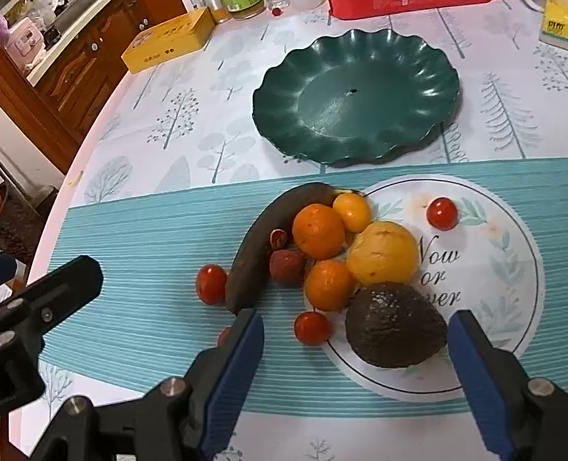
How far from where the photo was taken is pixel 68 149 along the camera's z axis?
1.216 m

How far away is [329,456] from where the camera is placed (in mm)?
230

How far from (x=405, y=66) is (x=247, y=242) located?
0.958 ft

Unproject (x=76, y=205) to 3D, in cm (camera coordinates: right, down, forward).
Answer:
(-32.5, -3.6, 48.7)

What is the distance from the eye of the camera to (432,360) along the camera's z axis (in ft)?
0.786

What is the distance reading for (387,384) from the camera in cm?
24.3

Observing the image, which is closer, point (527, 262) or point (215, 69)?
point (527, 262)

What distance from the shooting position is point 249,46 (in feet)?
1.797

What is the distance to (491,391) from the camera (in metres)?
0.073

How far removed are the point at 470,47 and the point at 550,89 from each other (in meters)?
0.131

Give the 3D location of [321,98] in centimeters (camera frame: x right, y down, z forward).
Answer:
(4.1, -16.0, 41.0)

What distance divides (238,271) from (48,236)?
1.276 feet

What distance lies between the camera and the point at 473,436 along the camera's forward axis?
0.659ft

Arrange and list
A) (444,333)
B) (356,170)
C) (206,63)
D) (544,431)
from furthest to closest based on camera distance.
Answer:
(206,63), (356,170), (444,333), (544,431)

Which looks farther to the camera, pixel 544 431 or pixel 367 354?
pixel 367 354

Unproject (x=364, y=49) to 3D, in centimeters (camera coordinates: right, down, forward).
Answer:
(10.0, -24.5, 42.8)

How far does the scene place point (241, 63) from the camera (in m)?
0.524

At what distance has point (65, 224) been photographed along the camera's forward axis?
476 mm

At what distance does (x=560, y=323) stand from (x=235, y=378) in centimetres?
25.9

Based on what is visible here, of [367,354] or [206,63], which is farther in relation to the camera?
[206,63]

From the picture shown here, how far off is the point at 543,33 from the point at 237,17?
1.812 ft

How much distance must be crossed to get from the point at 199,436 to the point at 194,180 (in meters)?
0.371

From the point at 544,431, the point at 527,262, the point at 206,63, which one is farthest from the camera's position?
the point at 206,63
